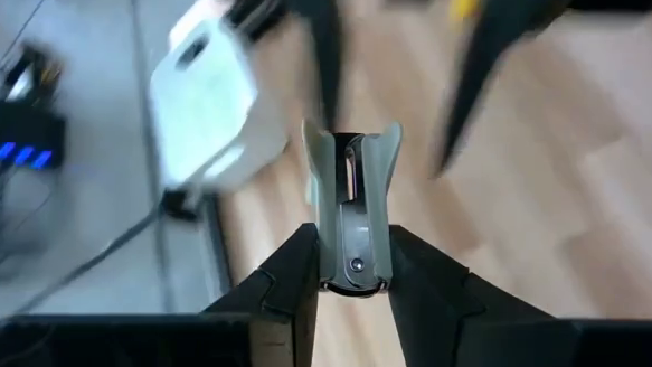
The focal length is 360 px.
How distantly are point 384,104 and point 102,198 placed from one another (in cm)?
254.5

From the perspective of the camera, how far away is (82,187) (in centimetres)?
257.7

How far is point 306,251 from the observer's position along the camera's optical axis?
0.085 m

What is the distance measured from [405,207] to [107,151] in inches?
106.04

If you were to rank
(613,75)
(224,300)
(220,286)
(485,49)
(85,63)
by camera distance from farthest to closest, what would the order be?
(85,63) → (220,286) → (613,75) → (485,49) → (224,300)

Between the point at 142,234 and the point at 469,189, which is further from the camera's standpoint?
the point at 142,234

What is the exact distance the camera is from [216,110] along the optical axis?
40.2 centimetres

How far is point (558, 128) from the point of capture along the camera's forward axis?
11.22 inches

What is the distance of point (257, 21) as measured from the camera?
1.635ft

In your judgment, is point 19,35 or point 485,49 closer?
point 485,49

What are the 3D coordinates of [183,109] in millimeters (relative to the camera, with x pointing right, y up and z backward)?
(-172, 90, -437)

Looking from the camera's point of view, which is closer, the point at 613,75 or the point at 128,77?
the point at 613,75

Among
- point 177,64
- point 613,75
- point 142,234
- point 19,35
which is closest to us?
point 613,75

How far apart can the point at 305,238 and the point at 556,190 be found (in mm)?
257

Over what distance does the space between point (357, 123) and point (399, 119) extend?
0.157ft

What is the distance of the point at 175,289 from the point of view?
1.784 meters

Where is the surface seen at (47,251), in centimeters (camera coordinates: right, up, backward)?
(-207.1, -50.3, -264.1)

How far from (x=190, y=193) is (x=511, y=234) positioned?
390mm

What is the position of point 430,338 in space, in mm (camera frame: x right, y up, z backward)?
(21, -31, -73)

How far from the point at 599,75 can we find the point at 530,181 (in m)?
0.095

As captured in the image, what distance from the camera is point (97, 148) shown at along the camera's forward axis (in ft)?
8.481

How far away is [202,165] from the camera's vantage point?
392 millimetres

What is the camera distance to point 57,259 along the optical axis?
8.285ft
